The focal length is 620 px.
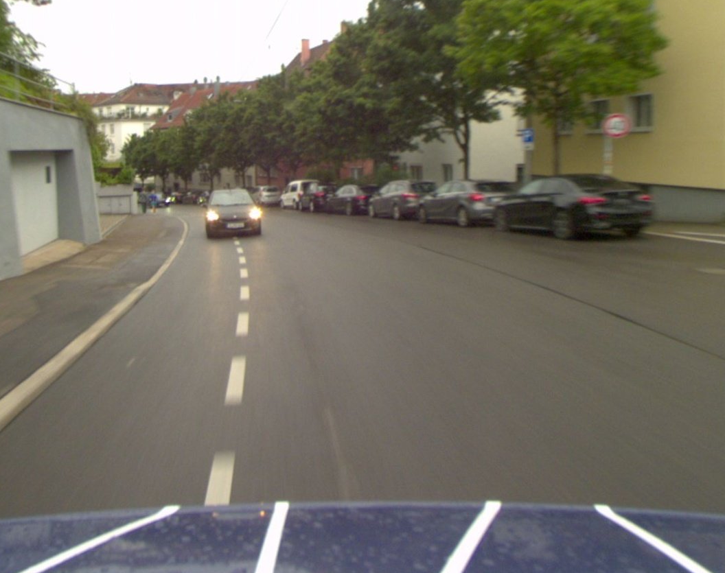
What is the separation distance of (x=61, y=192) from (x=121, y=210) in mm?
24579

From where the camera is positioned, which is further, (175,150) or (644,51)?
(175,150)

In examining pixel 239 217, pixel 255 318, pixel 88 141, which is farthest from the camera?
pixel 239 217

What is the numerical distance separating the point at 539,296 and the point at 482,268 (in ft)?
8.27

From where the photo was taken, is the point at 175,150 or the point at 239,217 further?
the point at 175,150

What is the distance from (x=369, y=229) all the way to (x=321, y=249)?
5.03 m

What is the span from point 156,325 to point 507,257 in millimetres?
7000

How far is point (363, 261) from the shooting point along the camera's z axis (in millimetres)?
12316

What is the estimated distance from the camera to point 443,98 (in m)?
24.6

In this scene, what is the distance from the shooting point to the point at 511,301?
8.25 meters

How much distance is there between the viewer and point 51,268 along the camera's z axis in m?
11.9

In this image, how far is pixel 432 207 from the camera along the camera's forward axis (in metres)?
20.5

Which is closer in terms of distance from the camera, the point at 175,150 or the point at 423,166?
the point at 423,166

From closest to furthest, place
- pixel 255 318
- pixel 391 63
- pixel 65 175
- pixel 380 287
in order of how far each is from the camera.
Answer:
pixel 255 318 → pixel 380 287 → pixel 65 175 → pixel 391 63

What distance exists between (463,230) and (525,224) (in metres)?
2.97

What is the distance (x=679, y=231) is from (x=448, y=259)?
737 centimetres

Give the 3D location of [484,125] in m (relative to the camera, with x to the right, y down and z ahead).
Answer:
(5.89, -8.12, 31.57)

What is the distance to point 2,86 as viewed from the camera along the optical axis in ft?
38.2

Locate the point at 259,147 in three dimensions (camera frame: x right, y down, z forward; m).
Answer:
(-8.68, -11.29, 49.51)

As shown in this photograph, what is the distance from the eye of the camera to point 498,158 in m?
32.3

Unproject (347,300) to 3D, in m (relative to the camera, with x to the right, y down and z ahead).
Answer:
(-0.28, 0.17, 8.75)

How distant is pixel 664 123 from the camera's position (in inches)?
724

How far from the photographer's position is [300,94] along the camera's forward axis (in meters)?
44.1
